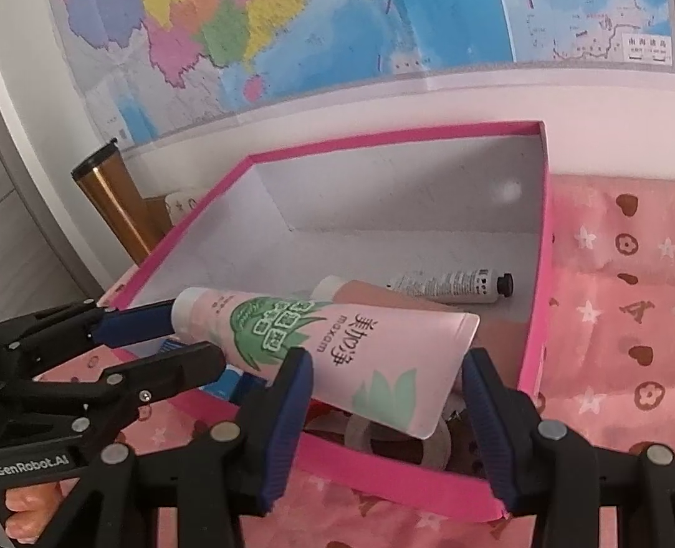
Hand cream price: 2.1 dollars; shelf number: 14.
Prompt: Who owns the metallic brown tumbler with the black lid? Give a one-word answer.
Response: Unknown

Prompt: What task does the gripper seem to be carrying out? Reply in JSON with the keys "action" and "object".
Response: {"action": "moving into or out of an open box", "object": "pink squeeze tube"}

Prompt: How far does the box near (400, 139) sit from the copper flask near (113, 201)? Report lengths in meters. Number only.
Response: 0.417

Prompt: What distance is the box near (400, 139) from the camera at? Report lengths in meters. Number only.
Response: 0.292

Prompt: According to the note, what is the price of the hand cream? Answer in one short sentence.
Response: The hand cream costs 2.1 dollars.

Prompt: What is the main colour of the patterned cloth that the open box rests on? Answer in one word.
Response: Pink

